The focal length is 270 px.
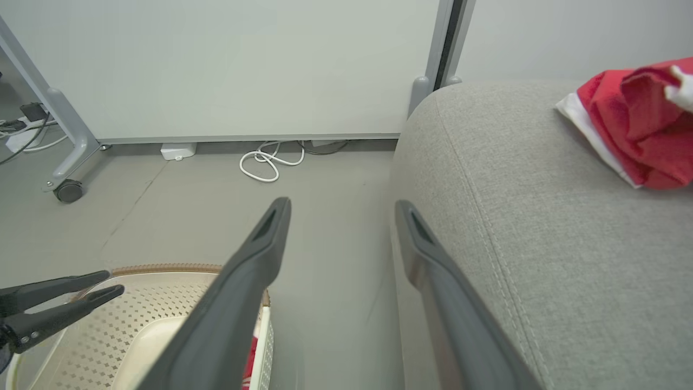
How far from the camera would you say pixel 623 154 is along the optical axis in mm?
198

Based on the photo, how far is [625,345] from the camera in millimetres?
131

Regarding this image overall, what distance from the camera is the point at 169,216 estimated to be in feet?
2.131

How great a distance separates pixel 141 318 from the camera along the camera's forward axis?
1.435 feet

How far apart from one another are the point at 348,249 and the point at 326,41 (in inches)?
18.27

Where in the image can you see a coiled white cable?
[265,159]

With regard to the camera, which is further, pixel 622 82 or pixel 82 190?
pixel 82 190

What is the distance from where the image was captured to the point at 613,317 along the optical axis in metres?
0.142

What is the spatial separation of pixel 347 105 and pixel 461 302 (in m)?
0.682

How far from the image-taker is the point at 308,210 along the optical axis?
0.663 m

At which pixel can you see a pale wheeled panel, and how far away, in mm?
(244,65), 618 mm

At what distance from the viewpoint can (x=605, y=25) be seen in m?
0.544

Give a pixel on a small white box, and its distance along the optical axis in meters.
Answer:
(179,150), 0.797 meters

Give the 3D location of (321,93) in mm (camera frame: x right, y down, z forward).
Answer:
(-58, -250, 673)

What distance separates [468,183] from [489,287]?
98 mm

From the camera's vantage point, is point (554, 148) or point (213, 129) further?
point (213, 129)

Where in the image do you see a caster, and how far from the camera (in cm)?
[69,190], 66.9 cm

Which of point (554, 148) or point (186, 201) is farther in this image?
point (186, 201)

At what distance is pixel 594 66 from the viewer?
0.613 meters

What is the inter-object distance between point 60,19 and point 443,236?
2.869 ft

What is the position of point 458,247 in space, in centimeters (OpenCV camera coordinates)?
(9.6, 4.7, 22.1)
